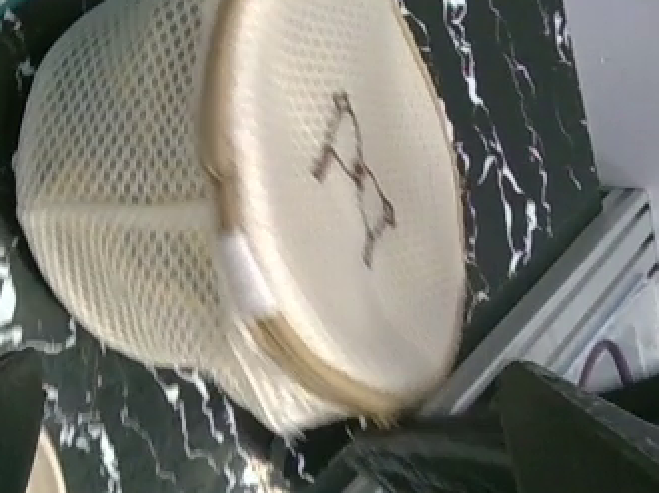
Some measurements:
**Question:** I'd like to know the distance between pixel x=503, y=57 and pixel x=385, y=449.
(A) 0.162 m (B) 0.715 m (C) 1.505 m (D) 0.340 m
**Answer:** (D)

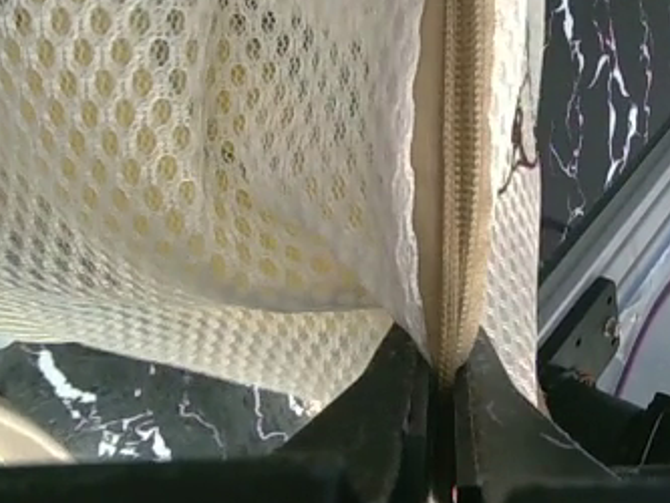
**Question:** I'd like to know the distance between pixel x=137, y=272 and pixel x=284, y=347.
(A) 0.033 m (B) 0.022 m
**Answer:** (A)

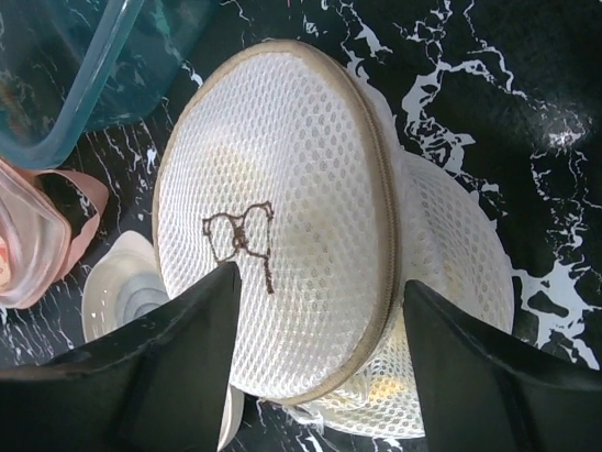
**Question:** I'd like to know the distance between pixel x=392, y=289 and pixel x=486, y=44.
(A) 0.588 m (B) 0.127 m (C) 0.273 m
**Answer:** (B)

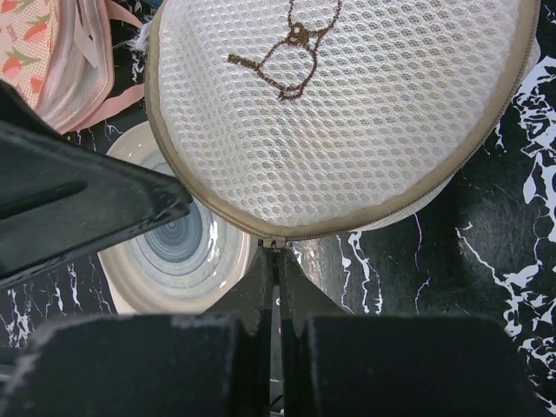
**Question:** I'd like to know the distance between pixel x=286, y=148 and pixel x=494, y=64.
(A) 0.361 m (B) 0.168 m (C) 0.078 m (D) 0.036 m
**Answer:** (C)

